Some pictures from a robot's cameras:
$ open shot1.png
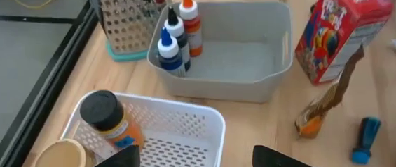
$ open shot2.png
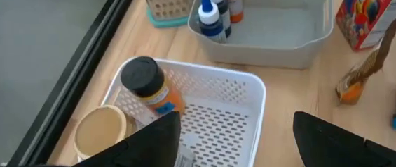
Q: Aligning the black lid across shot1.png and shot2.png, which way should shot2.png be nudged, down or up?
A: down
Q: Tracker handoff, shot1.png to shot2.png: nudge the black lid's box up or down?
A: up
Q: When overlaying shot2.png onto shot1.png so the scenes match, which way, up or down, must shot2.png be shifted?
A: down
